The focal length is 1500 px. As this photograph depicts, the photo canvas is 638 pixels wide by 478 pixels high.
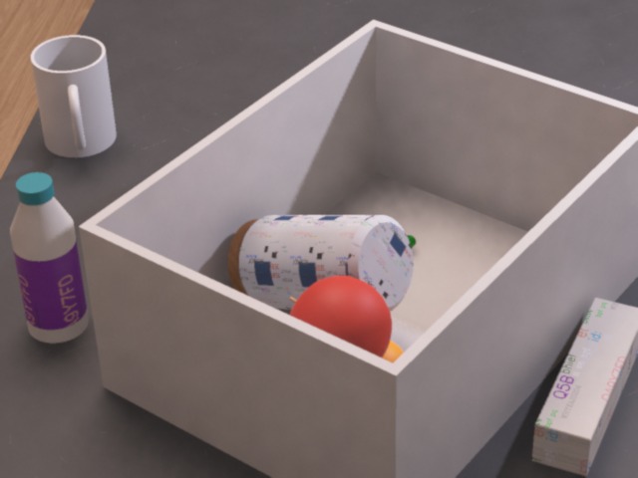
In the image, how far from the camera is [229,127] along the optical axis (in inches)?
50.26

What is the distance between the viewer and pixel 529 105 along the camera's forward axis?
134.5 centimetres

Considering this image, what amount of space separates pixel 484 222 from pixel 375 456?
1.352ft

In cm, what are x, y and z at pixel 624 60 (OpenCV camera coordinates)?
(34.3, -20.1, 168.0)

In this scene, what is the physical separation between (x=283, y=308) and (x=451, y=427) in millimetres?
232

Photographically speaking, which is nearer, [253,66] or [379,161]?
[379,161]

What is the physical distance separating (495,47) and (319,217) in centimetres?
52.2

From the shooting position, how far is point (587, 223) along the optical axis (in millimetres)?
1219

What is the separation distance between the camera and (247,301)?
1090mm

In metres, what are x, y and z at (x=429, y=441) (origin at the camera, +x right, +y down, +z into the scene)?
(0.082, 0.150, 1.109)

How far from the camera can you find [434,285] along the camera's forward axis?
1.36 m

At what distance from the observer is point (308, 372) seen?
3.551ft

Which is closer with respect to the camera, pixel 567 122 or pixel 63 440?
pixel 63 440

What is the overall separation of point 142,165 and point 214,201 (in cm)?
26.3

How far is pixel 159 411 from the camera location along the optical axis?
1236 mm

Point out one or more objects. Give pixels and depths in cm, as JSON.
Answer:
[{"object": "bottle", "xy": [47, 263], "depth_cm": 126.6}, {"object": "jar", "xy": [318, 252], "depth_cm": 123.8}]

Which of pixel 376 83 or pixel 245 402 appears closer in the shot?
pixel 245 402

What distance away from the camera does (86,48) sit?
5.099 ft
